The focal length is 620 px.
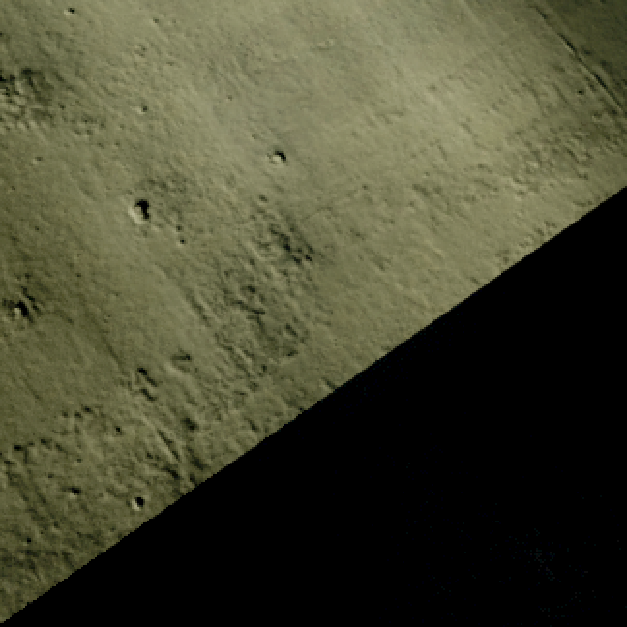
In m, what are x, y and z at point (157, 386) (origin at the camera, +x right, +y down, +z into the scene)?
(-0.23, 0.11, 0.89)

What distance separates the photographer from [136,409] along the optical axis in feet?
2.86

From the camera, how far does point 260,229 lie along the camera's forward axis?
995mm

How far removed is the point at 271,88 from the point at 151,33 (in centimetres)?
22

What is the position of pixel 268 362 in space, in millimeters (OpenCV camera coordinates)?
(-69, 77, 924)

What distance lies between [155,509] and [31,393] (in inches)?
9.6

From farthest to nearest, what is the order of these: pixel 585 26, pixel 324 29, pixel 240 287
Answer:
pixel 585 26, pixel 324 29, pixel 240 287

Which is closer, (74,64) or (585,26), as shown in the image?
(74,64)

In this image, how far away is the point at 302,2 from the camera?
1150 millimetres

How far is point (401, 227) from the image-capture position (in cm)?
103

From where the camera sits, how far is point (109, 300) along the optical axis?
919mm

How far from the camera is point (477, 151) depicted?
3.61 ft

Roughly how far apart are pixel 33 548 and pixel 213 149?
0.66m

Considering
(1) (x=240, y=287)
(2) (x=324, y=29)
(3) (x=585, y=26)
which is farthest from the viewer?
(3) (x=585, y=26)

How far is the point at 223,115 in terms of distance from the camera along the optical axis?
3.45 feet

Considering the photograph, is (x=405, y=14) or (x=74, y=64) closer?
(x=74, y=64)

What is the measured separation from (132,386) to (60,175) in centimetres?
35

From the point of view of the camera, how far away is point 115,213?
97cm

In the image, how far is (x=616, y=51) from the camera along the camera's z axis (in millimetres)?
1217

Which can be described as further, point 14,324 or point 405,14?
point 405,14

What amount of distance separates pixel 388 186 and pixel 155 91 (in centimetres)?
41

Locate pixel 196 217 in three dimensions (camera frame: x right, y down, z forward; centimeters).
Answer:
(-18, -14, 99)

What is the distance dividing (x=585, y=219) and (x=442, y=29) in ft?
1.37
